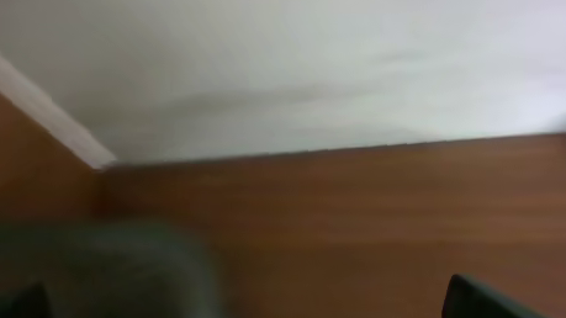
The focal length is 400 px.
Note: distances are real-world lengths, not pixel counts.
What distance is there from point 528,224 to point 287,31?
37.0 centimetres

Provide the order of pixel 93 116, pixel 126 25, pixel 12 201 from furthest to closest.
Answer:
pixel 93 116 > pixel 12 201 > pixel 126 25

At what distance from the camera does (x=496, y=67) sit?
0.475m

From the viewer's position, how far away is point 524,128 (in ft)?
1.853

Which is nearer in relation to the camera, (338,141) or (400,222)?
(400,222)

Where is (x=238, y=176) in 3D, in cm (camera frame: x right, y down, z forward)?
(-7.4, 2.9, 65.4)

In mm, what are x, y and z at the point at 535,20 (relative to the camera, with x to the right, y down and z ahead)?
(253, -140, 420)

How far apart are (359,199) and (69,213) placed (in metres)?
0.462

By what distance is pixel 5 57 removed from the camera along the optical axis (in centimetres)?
50.6

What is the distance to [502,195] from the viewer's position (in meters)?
0.533

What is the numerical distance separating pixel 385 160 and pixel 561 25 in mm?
261

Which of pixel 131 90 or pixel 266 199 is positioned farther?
pixel 266 199

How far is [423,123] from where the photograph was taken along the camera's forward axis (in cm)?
57.3

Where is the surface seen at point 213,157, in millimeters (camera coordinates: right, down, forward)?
(-120, -3, 685)

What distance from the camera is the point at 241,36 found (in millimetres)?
461

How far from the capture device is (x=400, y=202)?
56.2 centimetres

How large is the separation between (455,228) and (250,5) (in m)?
0.370

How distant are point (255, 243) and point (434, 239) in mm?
239

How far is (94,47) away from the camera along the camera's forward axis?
0.490 m

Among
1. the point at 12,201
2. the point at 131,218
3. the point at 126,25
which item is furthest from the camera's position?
the point at 131,218

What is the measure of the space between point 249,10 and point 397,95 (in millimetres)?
221

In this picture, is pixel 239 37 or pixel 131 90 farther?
pixel 131 90

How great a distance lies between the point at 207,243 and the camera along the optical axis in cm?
60.0
